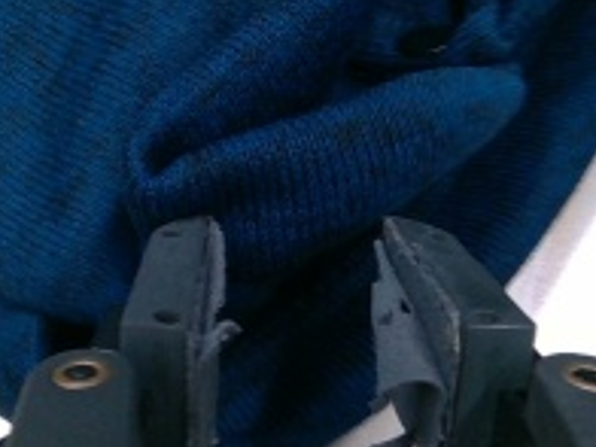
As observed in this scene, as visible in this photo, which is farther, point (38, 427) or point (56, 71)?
point (56, 71)

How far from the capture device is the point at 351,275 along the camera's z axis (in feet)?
0.438

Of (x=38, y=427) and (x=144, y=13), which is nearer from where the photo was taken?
(x=38, y=427)

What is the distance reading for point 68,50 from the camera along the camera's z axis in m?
0.148

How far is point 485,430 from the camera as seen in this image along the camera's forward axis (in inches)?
3.03

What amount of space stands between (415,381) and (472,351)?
12 millimetres

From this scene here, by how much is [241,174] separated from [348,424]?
2.00 inches

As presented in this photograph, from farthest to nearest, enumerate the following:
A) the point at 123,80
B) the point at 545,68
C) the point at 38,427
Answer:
the point at 545,68, the point at 123,80, the point at 38,427

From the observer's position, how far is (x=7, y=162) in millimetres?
134

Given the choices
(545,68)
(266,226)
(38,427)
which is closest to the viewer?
(38,427)

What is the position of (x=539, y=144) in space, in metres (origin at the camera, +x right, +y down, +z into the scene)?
(0.057, -0.019, 0.162)

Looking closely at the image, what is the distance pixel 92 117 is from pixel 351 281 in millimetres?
66

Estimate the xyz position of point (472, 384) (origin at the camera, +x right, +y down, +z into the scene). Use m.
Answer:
(0.019, 0.018, 0.076)

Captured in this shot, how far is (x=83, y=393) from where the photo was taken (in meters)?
0.064

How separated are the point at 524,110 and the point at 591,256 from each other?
38mm

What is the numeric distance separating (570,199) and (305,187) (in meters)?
0.080

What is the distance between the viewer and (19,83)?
14.4cm

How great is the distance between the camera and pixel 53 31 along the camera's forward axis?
150 mm

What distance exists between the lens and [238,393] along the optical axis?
124mm

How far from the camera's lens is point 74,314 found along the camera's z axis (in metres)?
0.118

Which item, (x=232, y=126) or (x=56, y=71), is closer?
(x=232, y=126)

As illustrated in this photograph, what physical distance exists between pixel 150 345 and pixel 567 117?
0.131m

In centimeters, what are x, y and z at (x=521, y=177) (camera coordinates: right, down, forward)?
(5.1, -1.0, 15.8)
